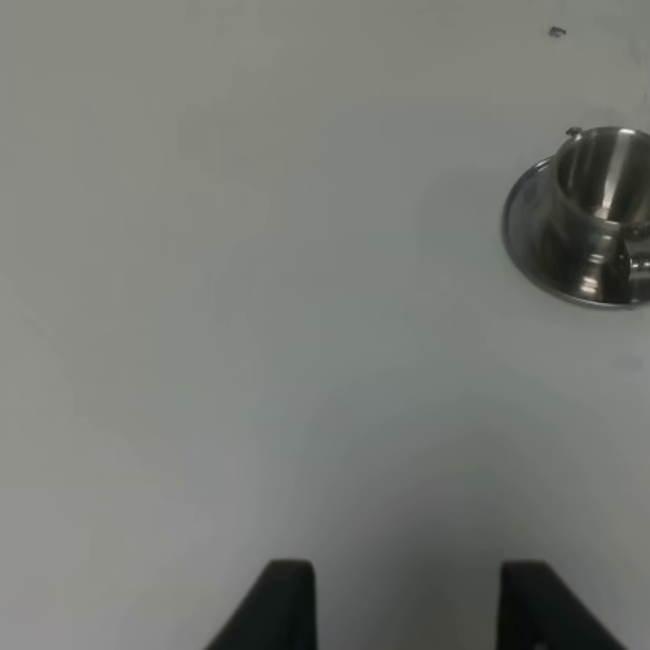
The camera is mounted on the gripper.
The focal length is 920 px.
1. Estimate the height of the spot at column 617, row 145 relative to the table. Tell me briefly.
It's 39 millimeters up.
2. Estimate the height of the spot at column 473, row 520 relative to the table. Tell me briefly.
It's 0 millimeters up.
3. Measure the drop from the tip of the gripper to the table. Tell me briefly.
The tips are 222 millimeters up.
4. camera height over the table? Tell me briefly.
It's 343 millimeters up.
